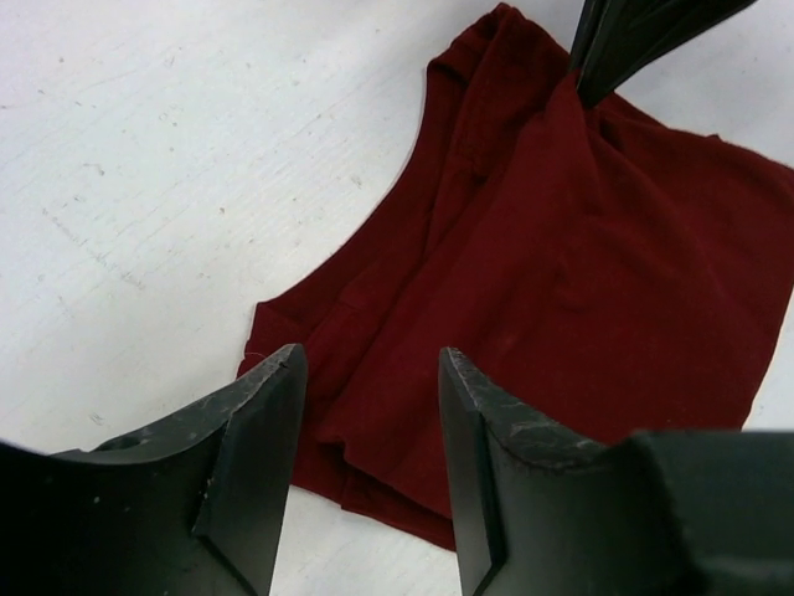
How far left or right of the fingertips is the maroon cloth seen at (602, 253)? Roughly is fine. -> 0.10 m to the right.
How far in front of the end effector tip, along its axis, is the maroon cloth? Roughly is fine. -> ~0.08 m.
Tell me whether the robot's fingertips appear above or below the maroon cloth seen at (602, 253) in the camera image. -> Below.
